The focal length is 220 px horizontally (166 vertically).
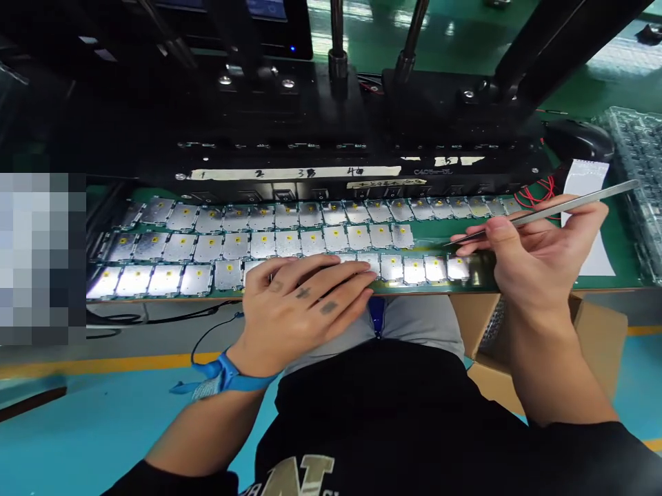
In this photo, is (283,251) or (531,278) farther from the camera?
(283,251)

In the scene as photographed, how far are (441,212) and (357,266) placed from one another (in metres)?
0.127

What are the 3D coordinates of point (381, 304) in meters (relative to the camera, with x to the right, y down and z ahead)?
(0.133, 0.195, 0.552)

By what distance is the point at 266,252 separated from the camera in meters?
0.217

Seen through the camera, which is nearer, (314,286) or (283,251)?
(314,286)

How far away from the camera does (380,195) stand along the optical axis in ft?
0.745

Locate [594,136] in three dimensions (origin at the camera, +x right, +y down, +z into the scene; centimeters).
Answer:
(32.9, -18.8, 20.6)

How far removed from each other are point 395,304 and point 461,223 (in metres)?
0.322

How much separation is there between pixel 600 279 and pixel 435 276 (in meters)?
0.203

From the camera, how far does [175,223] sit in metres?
0.232

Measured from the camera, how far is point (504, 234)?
143mm

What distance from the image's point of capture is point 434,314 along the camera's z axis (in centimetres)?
40.9

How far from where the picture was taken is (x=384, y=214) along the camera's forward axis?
22.2cm

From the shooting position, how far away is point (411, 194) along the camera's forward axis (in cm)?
22.8

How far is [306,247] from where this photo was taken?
0.216m

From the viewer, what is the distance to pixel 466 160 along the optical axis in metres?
0.180

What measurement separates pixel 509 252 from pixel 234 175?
22.7 centimetres

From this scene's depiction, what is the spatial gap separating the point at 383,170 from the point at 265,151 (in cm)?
9.5

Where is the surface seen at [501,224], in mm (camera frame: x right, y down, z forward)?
(131, -24, 142)

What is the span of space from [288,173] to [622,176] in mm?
408
